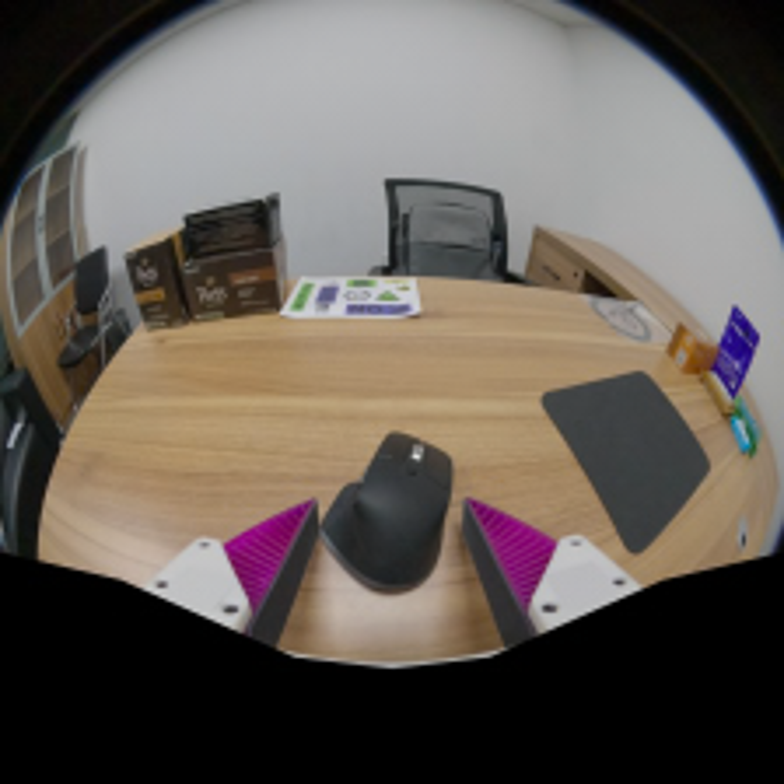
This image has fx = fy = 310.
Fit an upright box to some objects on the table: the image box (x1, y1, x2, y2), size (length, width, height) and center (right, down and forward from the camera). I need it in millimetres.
1. black computer mouse: [322, 434, 452, 592], [106, 76, 45], [-3, 78, 192] mm

